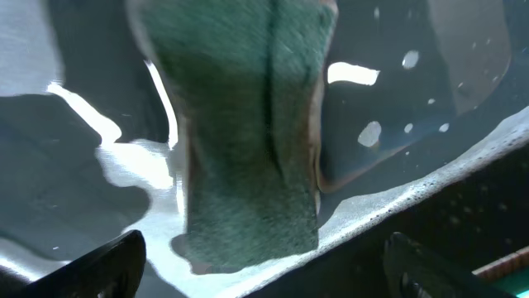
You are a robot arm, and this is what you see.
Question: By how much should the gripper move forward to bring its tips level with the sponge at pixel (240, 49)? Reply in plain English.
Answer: To be level with the sponge at pixel (240, 49), the gripper must still advance 1.9 cm.

